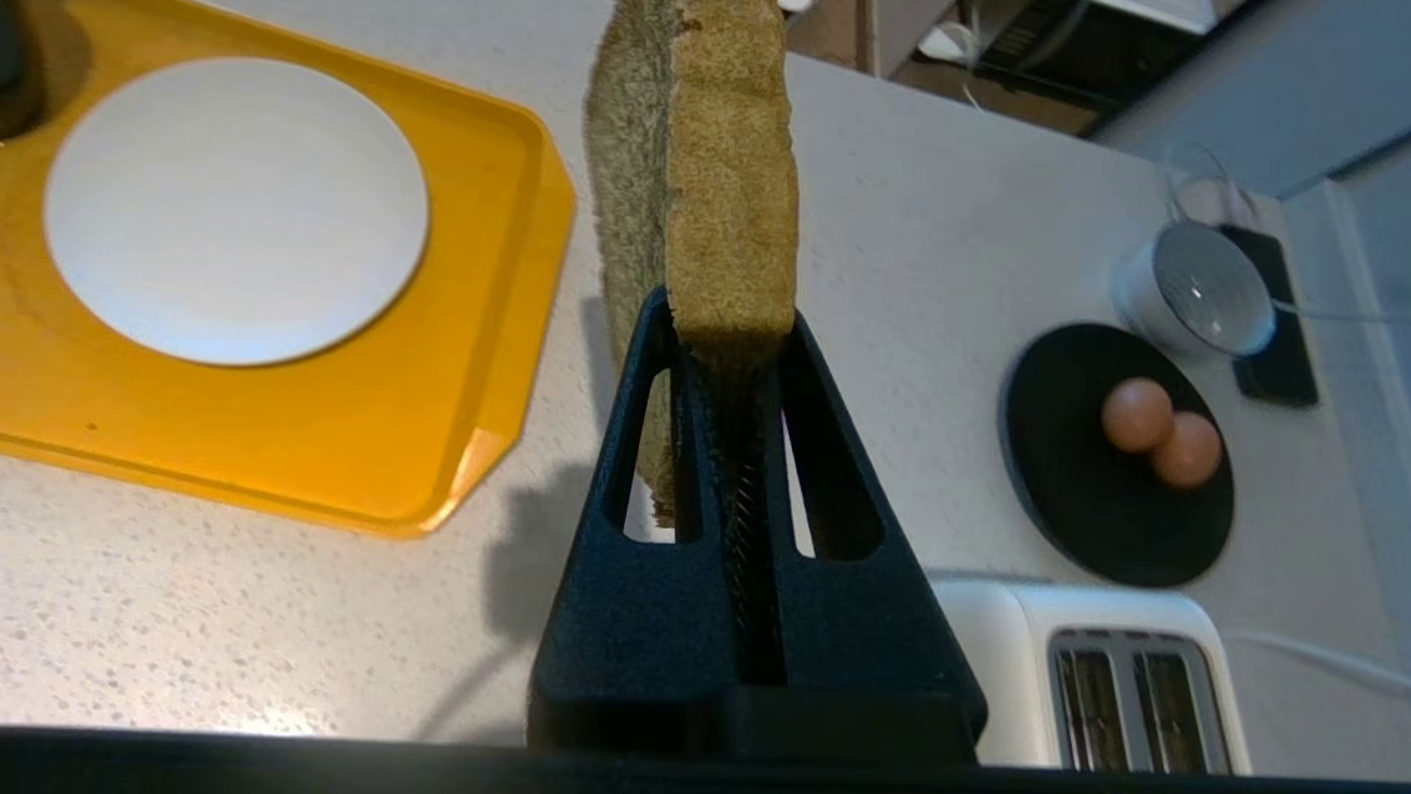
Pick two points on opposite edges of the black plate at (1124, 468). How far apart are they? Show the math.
Real size ≈ 20.5 cm
Endpoints: (1034, 341), (1199, 573)
Apparent size = √((1199 - 1034)² + (573 - 341)²) = 285 px
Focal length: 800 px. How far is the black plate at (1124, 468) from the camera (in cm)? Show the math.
Distance = focal length × real size / apparent size = 800 × 20.5 / 285 = 57.5 cm
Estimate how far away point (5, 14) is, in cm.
39.5
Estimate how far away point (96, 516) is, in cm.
40.7
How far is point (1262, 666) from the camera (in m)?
0.580
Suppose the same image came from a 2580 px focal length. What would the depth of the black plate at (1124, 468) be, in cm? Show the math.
Distance = focal length × real size / apparent size = 2580 × 20.5 / 285 = 185.6 cm
